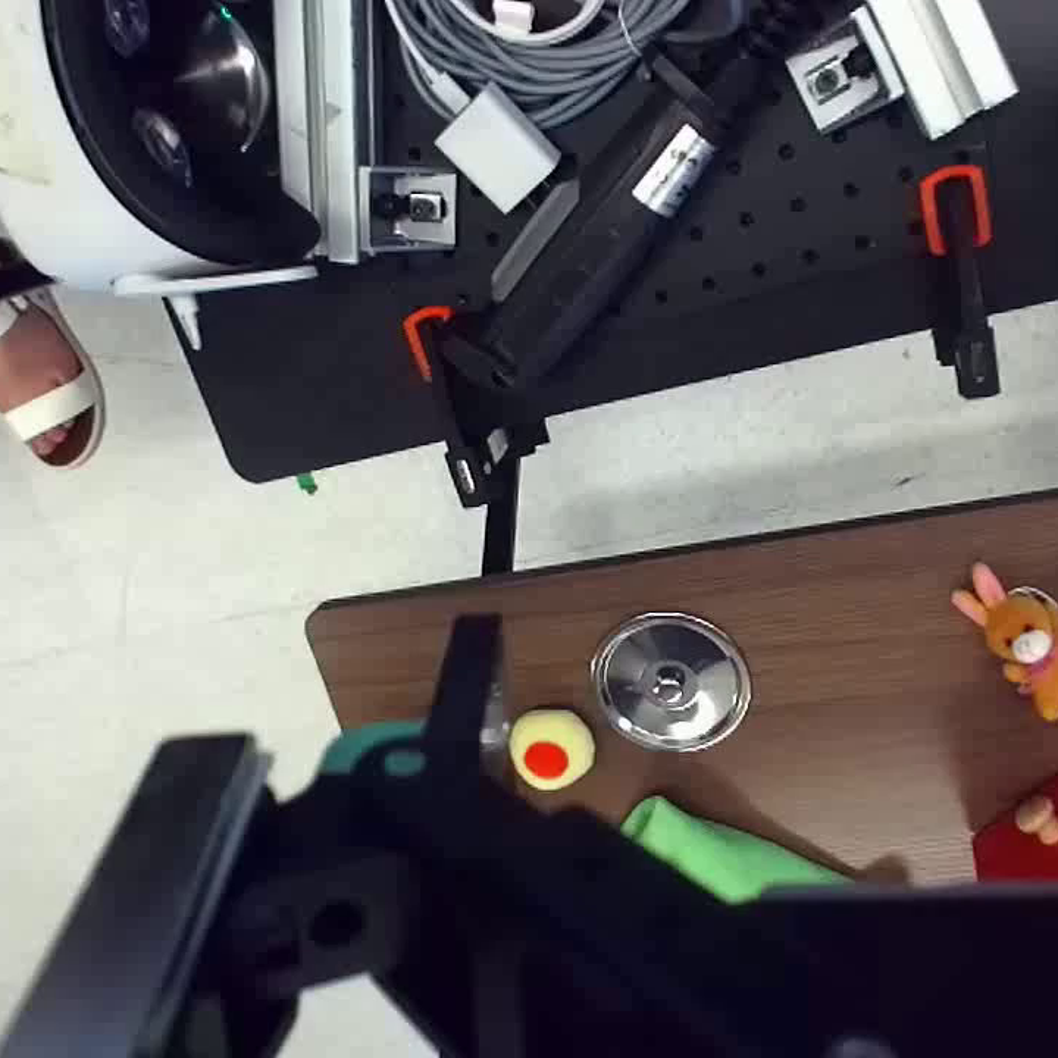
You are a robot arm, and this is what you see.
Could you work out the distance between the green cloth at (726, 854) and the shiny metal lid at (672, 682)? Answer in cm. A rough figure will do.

Just about 11 centimeters.

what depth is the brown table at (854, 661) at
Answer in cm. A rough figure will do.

Looks like 64 centimeters.

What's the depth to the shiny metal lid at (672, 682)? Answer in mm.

The camera is 662 millimeters from the shiny metal lid at (672, 682).

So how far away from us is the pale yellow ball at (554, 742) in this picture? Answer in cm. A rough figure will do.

The camera is 67 centimeters from the pale yellow ball at (554, 742).

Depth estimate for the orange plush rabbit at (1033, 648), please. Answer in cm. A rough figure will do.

The camera is 59 centimeters from the orange plush rabbit at (1033, 648).

